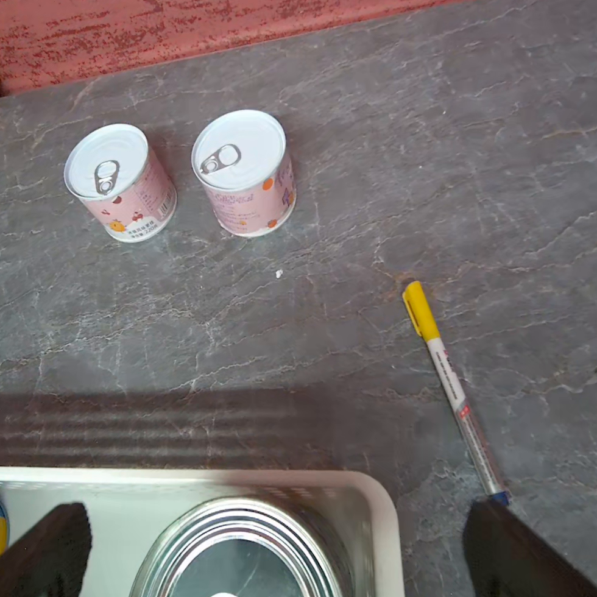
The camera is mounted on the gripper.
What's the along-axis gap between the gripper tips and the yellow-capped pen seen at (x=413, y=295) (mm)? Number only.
203
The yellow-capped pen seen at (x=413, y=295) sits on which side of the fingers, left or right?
right
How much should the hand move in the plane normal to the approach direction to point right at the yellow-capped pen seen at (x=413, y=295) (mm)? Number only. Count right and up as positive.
[101, -45]
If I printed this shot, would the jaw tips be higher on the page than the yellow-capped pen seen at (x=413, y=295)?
no
